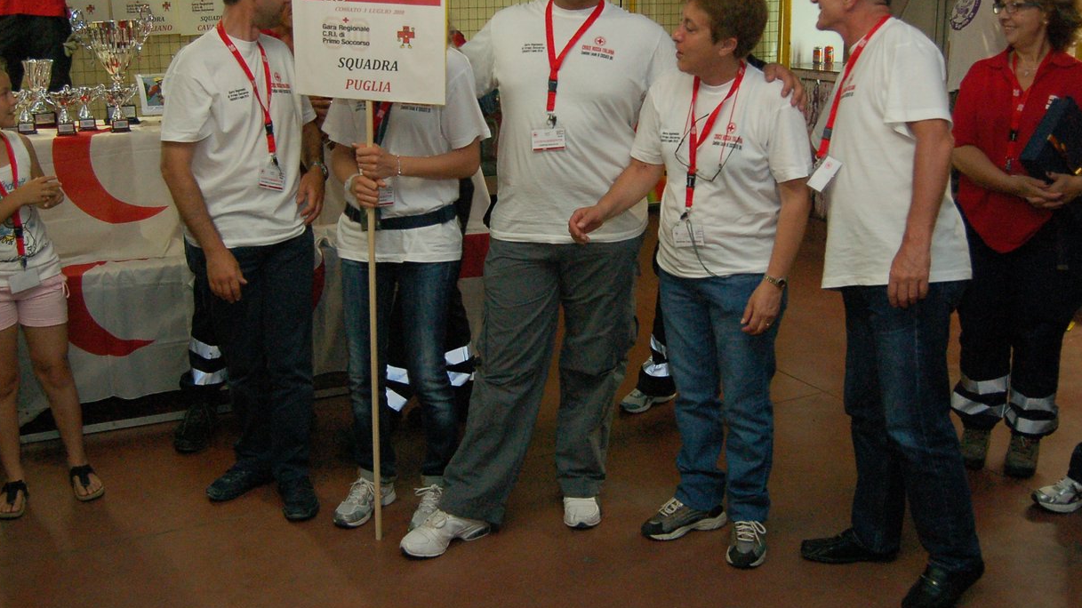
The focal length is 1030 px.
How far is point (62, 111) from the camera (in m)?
4.195
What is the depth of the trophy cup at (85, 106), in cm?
427.0
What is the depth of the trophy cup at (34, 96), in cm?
424.6
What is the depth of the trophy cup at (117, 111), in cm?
432.0
